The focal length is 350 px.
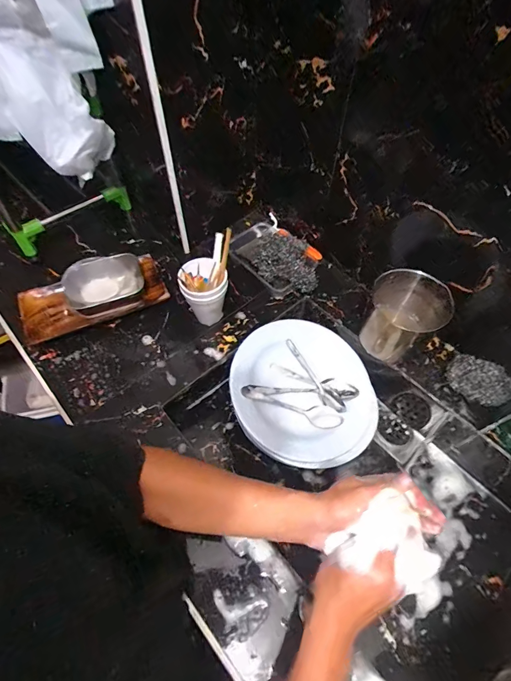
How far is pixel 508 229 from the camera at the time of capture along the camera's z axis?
0.452m

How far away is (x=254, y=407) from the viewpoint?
58.9 centimetres

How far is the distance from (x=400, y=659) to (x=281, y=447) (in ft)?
0.995

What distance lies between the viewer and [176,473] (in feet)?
1.339

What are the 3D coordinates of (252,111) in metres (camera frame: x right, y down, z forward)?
(-0.005, -0.405, 0.624)

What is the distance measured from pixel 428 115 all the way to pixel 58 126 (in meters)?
0.497

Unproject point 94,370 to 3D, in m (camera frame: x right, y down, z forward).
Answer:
(-0.274, 0.052, 0.601)

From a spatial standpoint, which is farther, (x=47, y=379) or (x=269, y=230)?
(x=269, y=230)

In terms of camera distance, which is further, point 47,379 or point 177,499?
point 47,379

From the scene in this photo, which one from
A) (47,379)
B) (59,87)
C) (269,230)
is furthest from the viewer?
(269,230)

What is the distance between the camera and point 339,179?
0.607 m

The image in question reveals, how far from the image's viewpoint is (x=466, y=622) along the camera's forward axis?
0.490 meters

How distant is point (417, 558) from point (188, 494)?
0.253 meters

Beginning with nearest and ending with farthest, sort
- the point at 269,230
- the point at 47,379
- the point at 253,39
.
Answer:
the point at 253,39, the point at 47,379, the point at 269,230

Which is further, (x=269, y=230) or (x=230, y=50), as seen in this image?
(x=269, y=230)

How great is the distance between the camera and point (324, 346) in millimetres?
670

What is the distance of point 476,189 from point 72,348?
26.09 inches

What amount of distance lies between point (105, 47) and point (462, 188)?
0.501 meters

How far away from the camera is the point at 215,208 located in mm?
724

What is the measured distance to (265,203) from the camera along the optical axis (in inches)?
30.55

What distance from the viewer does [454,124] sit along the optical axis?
1.424 ft

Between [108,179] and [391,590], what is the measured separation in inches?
31.27

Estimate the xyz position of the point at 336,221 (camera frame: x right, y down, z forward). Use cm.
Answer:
(15.1, -22.2, 65.6)
